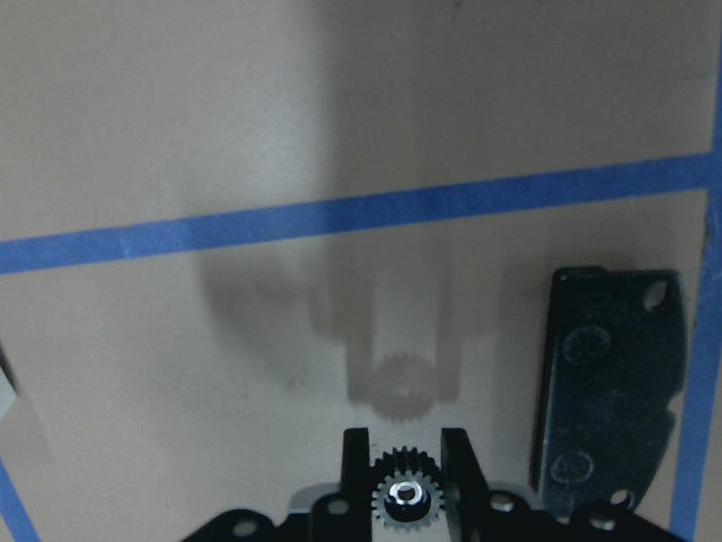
Guess how far pixel (229, 112) is from the lens.
[A] 7 cm
[B] 14 cm

B

Straight-line distance, pixel (168, 351) to pixel (614, 254)?
[A] 22 cm
[B] 14 cm

B

What's the z-distance of pixel (168, 351) from the camera?
[A] 26 cm
[B] 17 cm

B

